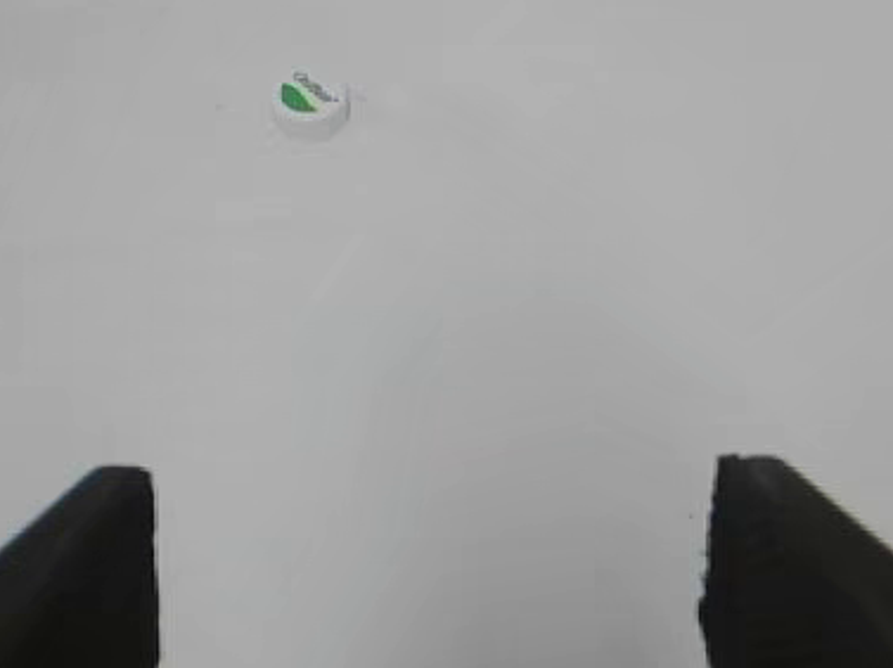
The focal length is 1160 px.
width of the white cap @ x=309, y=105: 3.0 centimeters
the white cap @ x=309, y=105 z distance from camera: 46.5 centimeters
